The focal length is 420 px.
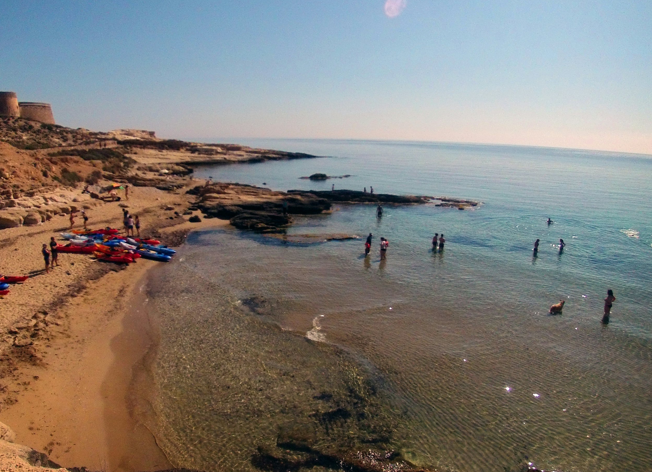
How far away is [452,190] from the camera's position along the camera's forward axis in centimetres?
5811

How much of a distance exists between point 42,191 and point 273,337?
21.7 meters

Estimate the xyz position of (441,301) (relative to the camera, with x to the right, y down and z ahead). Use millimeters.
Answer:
(4783, 2743, 19133)

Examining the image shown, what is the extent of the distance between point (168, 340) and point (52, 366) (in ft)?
11.4

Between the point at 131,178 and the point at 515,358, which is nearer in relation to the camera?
the point at 515,358

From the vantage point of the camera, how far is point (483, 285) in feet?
71.7

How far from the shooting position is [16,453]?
22.8 feet

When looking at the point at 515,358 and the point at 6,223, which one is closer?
the point at 515,358

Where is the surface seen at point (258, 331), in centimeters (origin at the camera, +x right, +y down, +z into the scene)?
(-238, 325, 1451)

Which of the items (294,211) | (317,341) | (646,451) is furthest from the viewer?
(294,211)

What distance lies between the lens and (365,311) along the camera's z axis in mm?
17258

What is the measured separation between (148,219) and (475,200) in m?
35.5

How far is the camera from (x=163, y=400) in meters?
10.5

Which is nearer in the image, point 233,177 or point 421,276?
point 421,276

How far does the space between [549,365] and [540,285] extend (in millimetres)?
8967

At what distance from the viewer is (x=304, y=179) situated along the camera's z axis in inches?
2527

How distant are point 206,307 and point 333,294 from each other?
18.2 feet

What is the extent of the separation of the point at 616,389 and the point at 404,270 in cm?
1073

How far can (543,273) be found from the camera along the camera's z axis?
24.8m

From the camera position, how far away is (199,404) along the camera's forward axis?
1051 centimetres

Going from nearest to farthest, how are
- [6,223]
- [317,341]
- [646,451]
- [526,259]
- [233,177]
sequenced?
[646,451] → [317,341] → [6,223] → [526,259] → [233,177]

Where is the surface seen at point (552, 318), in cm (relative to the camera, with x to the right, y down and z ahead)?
(881, 322, 1854)

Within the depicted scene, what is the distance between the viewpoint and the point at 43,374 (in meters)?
10.3
